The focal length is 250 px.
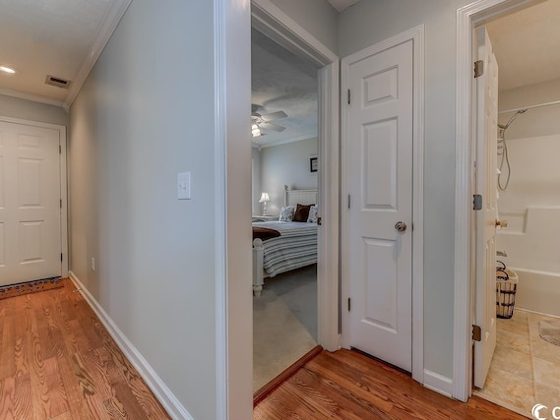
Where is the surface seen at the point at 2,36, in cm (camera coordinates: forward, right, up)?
(202, -219, 137)

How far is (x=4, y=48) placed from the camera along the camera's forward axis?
86.3 inches

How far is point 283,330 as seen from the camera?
2058 mm

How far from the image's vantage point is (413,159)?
1457 mm

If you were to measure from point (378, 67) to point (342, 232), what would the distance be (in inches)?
42.9

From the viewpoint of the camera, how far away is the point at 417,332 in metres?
1.45

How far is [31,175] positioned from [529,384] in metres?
5.10

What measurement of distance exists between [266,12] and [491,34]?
1779 mm

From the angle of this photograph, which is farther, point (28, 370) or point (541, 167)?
point (541, 167)

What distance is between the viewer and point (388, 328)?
1.58 meters

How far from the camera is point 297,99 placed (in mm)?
3555

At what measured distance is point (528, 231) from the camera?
255 centimetres

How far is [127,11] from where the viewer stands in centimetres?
166

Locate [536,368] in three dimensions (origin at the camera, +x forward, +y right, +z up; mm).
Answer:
(1556, 1607, -991)

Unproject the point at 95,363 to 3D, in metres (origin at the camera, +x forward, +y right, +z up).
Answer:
(1.65, -1.19, -0.99)

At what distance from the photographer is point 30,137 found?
3.22 meters

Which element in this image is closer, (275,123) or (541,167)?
(541,167)

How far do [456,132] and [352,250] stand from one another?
2.98ft

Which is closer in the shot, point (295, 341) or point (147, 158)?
point (147, 158)

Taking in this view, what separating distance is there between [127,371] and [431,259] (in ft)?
6.34

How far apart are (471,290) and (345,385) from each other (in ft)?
2.85

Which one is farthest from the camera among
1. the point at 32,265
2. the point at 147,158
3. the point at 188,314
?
the point at 32,265

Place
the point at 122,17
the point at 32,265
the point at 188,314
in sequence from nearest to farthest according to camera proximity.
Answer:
1. the point at 188,314
2. the point at 122,17
3. the point at 32,265
